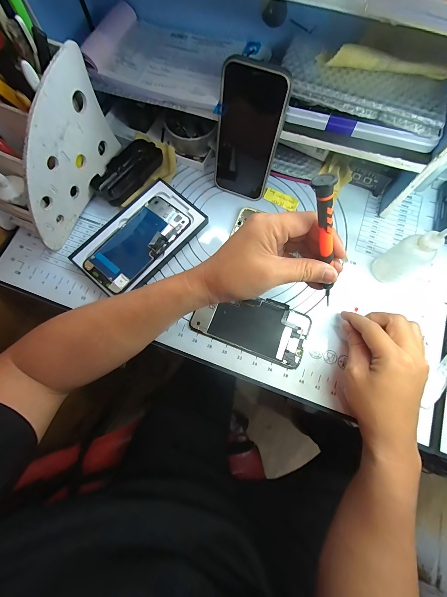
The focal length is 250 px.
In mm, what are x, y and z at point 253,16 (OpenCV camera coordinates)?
(37, -345, 312)

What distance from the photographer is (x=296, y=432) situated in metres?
0.952

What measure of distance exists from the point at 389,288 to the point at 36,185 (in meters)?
0.446

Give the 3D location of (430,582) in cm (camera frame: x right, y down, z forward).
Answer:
(67.2, 92.4, 82.8)

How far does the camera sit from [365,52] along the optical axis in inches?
9.75

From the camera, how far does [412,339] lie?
25.9 cm

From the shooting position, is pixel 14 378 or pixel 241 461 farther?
pixel 241 461

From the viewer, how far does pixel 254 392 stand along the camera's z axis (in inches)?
39.03

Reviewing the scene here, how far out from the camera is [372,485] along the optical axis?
0.243 m

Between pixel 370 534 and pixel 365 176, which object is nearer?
pixel 370 534

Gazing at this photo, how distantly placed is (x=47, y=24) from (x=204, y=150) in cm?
22.6

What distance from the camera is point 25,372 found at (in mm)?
264

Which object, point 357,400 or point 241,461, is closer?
point 357,400

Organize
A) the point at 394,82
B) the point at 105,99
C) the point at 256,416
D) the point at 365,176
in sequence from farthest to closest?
the point at 256,416 → the point at 105,99 → the point at 365,176 → the point at 394,82

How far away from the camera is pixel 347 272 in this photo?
34.5 cm

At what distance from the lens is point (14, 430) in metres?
0.236

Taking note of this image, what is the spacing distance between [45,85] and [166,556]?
0.465m

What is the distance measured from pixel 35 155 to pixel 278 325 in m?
0.332

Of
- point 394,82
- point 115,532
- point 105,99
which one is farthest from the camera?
point 105,99

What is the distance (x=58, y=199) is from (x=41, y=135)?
0.073 meters

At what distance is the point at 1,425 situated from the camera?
0.230 m

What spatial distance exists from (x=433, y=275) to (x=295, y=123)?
26.6 cm

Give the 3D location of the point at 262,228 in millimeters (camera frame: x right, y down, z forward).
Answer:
(34, -59, 216)
